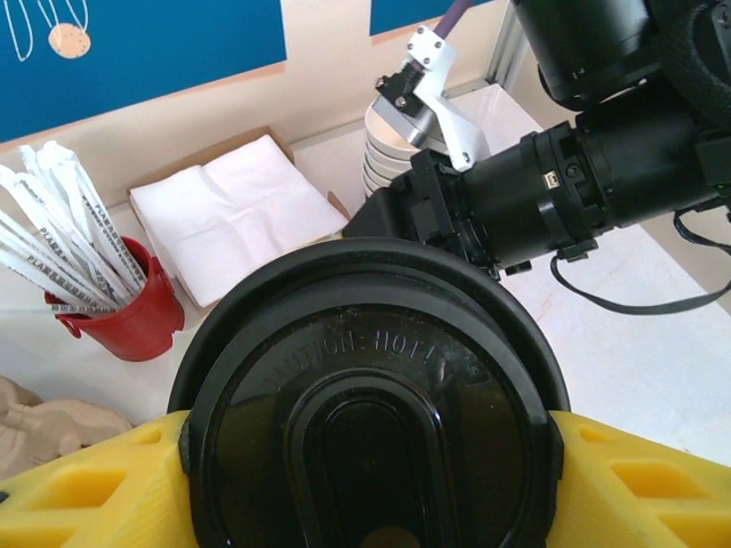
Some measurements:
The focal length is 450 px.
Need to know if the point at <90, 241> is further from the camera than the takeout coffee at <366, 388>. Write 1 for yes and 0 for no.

1

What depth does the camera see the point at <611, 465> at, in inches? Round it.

Its depth is about 3 inches.

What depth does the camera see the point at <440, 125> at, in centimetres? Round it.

About 24 centimetres.

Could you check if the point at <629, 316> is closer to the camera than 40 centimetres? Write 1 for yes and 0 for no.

0

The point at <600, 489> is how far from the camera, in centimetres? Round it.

It's about 7 centimetres away.

